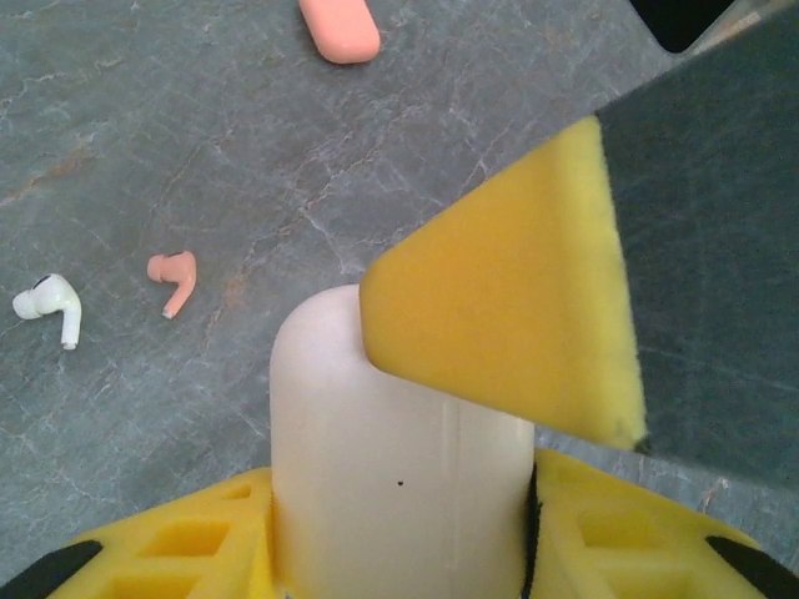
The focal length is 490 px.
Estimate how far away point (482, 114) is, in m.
0.364
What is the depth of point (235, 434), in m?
0.231
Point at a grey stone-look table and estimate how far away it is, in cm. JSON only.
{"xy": [524, 112], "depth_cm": 38.4}
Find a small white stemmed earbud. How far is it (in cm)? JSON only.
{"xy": [50, 306], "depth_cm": 20.9}
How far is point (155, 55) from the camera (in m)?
0.273
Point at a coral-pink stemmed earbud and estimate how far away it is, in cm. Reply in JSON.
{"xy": [172, 277], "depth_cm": 23.3}
